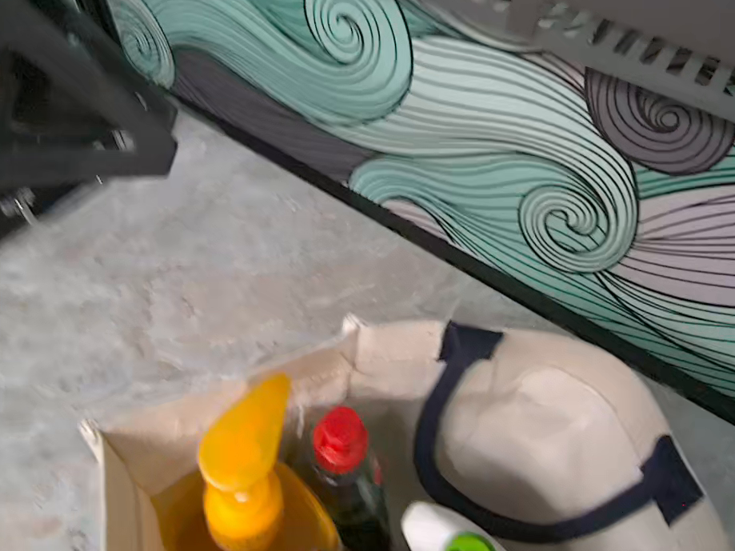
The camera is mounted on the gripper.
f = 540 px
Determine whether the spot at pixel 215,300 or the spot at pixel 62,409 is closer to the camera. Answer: the spot at pixel 62,409
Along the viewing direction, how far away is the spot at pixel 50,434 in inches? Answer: 19.6 inches
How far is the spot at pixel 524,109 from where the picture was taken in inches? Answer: 19.9 inches
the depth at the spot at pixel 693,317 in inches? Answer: 20.6 inches
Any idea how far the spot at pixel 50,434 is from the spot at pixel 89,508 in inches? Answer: 3.2 inches
